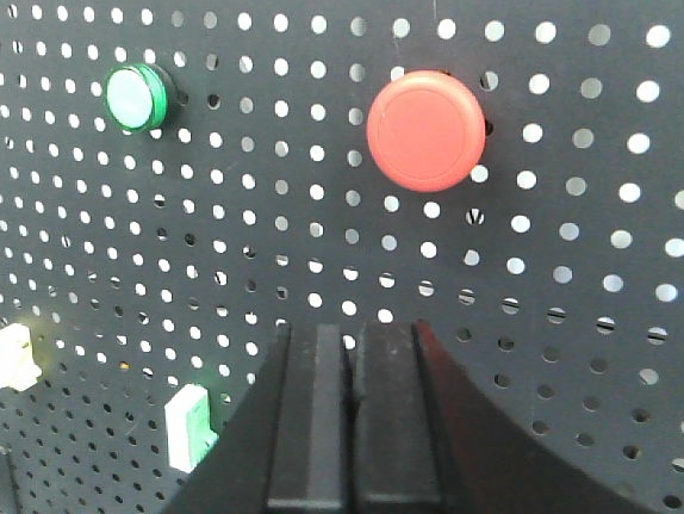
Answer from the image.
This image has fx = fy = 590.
- the red switch at pixel (426, 129) - width: 1.5in
- camera range to the yellow switch at pixel (12, 370): 13.2in
- the red switch at pixel (426, 129) distance from lens: 7.6in
- real distance the red switch at pixel (426, 129) to the yellow switch at pixel (12, 370): 11.1in
